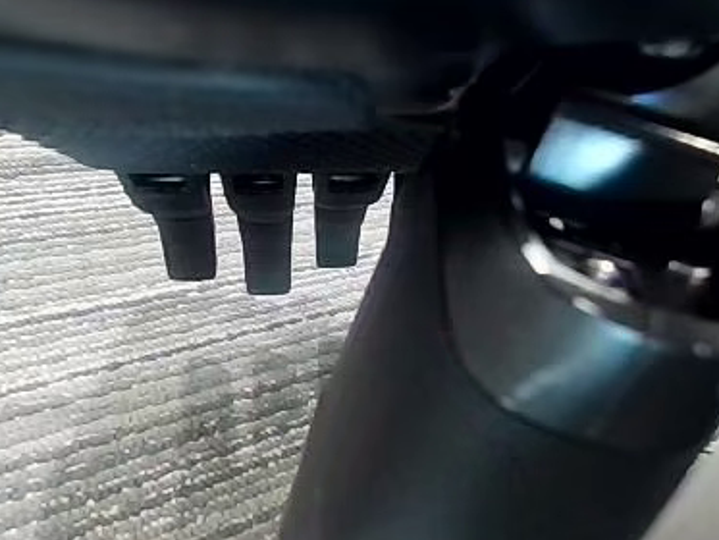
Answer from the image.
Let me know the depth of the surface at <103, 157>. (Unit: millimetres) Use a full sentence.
The distance between the lens and the surface at <103, 157> is 88 millimeters.
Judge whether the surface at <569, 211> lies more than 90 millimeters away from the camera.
no
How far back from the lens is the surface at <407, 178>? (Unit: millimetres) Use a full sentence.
The surface at <407, 178> lies at roughly 82 millimeters from the camera.
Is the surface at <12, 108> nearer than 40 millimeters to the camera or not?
no
